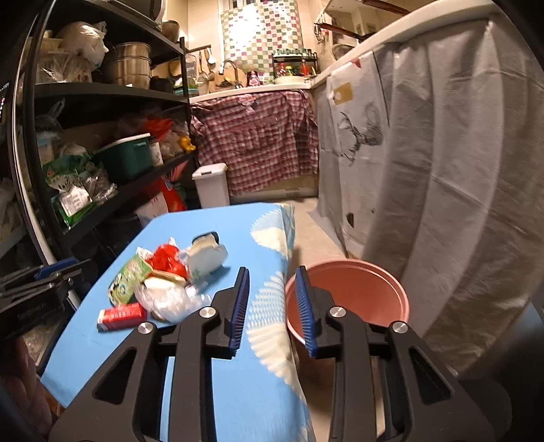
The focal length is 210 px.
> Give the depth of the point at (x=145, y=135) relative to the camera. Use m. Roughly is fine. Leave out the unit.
0.71
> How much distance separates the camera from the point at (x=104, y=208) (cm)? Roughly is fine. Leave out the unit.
46
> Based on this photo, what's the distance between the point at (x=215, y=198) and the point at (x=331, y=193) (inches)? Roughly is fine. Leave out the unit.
27
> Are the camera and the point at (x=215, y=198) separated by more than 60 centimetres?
yes
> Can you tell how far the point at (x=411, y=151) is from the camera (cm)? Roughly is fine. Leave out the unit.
34
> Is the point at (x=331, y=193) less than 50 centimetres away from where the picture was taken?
no
